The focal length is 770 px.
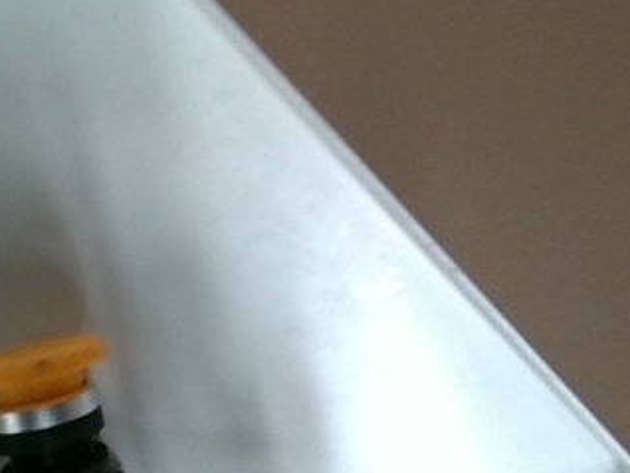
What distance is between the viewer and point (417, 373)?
8.42 inches

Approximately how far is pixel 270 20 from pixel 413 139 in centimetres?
5.1

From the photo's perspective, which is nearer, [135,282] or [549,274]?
[135,282]

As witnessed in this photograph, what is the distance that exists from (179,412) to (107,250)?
48 mm

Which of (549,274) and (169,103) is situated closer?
(169,103)

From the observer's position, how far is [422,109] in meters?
0.221

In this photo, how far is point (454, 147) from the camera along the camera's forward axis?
8.75 inches

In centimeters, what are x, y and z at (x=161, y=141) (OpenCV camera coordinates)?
(-4.1, -2.5, 20.3)

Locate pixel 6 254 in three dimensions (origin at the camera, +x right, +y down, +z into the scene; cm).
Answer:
(-8.3, 0.4, 19.9)

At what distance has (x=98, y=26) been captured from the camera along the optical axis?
0.204 m

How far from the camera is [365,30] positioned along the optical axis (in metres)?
0.219

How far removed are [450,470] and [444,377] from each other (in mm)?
26

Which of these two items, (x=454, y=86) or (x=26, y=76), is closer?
(x=26, y=76)

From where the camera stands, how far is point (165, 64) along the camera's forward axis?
8.11 inches

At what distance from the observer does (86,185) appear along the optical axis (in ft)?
0.658

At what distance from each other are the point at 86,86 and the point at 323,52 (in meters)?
0.065

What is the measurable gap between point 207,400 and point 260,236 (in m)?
0.046

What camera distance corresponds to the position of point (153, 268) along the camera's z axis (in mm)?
202

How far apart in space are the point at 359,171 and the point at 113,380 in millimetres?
88

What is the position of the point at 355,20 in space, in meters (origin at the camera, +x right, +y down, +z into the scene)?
(0.010, -0.059, 0.219)

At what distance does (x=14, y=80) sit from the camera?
200mm
